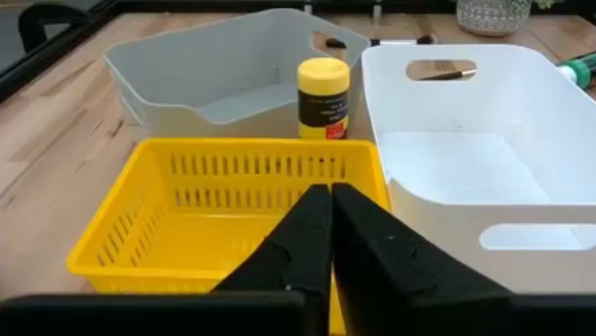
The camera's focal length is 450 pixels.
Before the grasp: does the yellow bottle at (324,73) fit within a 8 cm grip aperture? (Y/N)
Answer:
Y
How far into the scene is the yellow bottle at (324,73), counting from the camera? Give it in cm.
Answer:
That's 28.2 cm.
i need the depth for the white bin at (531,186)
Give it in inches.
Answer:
Looks like 13.0 in.
